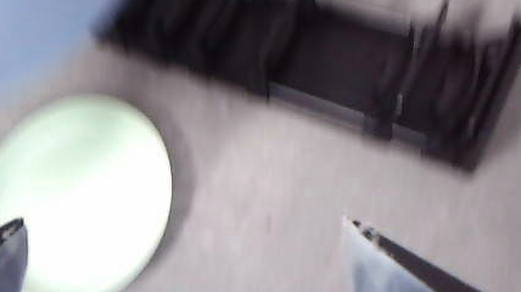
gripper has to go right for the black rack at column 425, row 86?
Yes
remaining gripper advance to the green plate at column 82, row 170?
15.0 in
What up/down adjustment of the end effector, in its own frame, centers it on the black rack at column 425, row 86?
2.6 in down
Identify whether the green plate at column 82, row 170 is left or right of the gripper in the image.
Left
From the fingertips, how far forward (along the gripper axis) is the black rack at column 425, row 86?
13.3 in
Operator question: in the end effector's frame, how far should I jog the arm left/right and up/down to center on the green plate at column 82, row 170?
4.5 in left / 6.6 in down
